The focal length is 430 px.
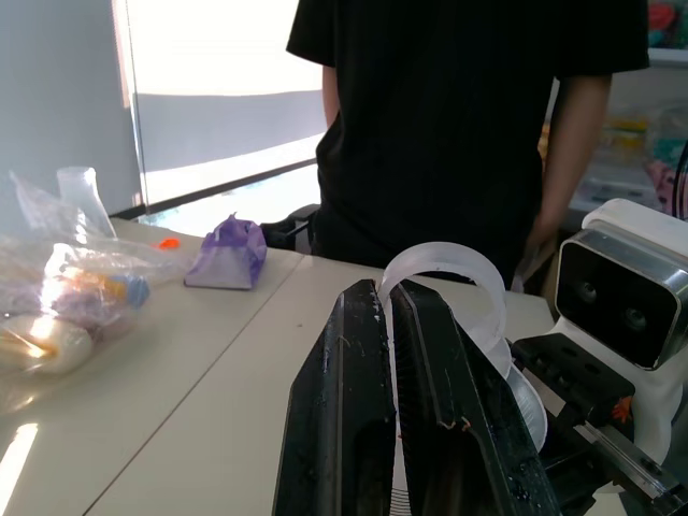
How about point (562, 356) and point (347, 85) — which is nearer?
point (562, 356)

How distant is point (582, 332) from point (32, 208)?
63.7cm

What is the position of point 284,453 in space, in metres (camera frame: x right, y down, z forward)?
(-0.009, 0.028, 0.062)

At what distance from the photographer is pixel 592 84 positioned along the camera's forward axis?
682 millimetres

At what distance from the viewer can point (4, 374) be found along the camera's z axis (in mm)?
366

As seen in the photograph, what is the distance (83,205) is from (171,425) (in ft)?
1.230

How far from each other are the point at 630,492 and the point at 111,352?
1.501 feet

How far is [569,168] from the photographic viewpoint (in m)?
0.727

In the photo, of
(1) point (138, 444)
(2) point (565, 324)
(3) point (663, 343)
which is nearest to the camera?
(3) point (663, 343)

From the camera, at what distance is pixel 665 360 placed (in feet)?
0.467

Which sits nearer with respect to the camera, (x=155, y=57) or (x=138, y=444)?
(x=138, y=444)

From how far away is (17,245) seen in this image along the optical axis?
0.452 meters

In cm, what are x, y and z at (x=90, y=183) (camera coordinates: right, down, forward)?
(-35.8, -10.7, 59.2)

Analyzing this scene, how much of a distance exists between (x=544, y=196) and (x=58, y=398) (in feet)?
2.456

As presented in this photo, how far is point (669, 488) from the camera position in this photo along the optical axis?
0.127m

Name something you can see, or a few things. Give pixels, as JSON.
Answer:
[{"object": "person", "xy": [452, 119]}]

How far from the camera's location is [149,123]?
3.285 feet

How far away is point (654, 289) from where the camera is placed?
133 mm
